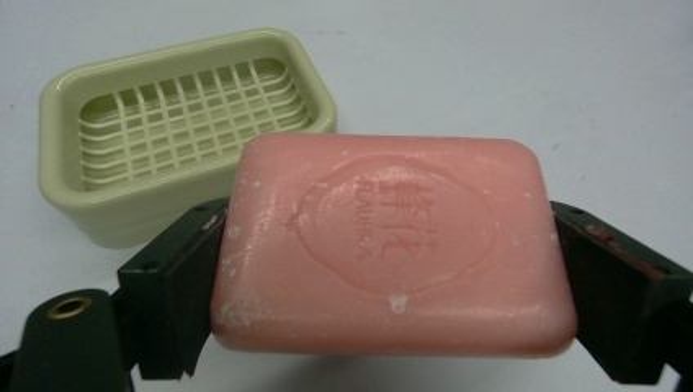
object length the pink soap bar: 3 inches
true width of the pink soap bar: 2 inches
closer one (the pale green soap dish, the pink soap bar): the pink soap bar
